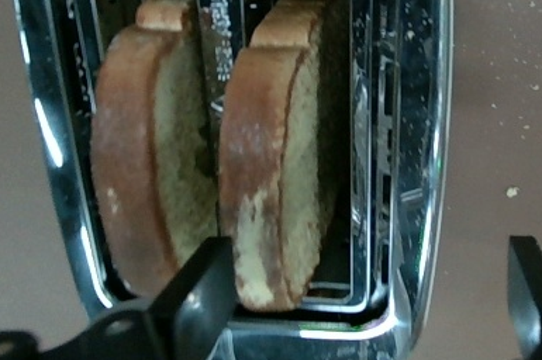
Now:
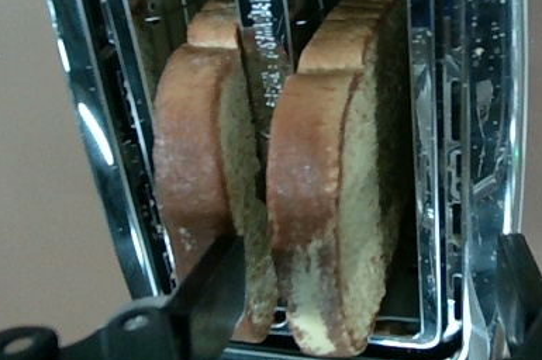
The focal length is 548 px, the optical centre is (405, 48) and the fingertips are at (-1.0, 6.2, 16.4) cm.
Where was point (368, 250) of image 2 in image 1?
[306, 215]
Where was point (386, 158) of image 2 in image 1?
[325, 135]
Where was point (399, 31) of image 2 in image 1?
[341, 22]
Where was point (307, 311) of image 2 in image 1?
[250, 259]
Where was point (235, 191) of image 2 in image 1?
[168, 162]
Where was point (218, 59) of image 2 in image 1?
[160, 39]
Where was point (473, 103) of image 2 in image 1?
[404, 80]
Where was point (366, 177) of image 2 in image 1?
[307, 147]
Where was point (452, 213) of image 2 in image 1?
[383, 183]
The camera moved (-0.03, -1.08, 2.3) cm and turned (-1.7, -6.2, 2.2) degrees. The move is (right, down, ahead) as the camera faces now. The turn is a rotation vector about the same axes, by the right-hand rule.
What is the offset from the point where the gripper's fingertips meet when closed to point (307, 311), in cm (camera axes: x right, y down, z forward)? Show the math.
Match in image 1: (250, 259)
Lens distortion: small
With the camera's turn undone = (250, 259) rotated by (1.7, 6.2, -2.2) degrees = (321, 240)
Shift in y = 240 - 311 = -71 px
Pixels from centre = 240 - 48 = 192 px
Depth = (focal length × move down - pixels from centre × move ahead) / shift = (548 × (-1.08) - 192 × 2.3) / (-71) = (-591.84 - 441.6) / (-71) = -1033.44 / (-71) = 14.6 cm
Right of the camera = (x - centre x) × depth / focal length = (307 - 405) × 14.6 / 548 = -2.6 cm
Down from the camera = (y - centre y) × depth / focal length = (311 - 48) × 14.6 / 548 = 7.0 cm
From the fingertips = (right, down, depth) - fingertips = (-2.6, 7.0, 14.6) - (-1.0, 6.2, 16.4) = (-1.6, 0.8, -1.8) cm
Is that point where the fingertips would close? yes
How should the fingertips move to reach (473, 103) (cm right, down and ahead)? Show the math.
Match in image 1: (404, 80)
Lens distortion: small
With the camera's turn undone = (404, 80) rotated by (1.7, 6.2, -2.2) degrees = (464, 63)
Shift in y = 63 - 103 = -40 px
Pixels from centre = 63 - 48 = 15 px
Depth = (focal length × move down - pixels from centre × move ahead) / shift = (548 × (-1.08) - 15 × 2.3) / (-40) = (-591.84 - 34.5) / (-40) = -626.34 / (-40) = 15.7 cm
Right of the camera = (x - centre x) × depth / focal length = (473 - 405) × 15.7 / 548 = 1.9 cm
Down from the camera = (y - centre y) × depth / focal length = (103 - 48) × 15.7 / 548 = 1.6 cm
From the fingertips = (right, down, depth) - fingertips = (1.9, 1.6, 15.7) - (-1.0, 6.2, 16.4) = (2.9, -4.6, -0.7) cm
Is that point where the fingertips would close? no
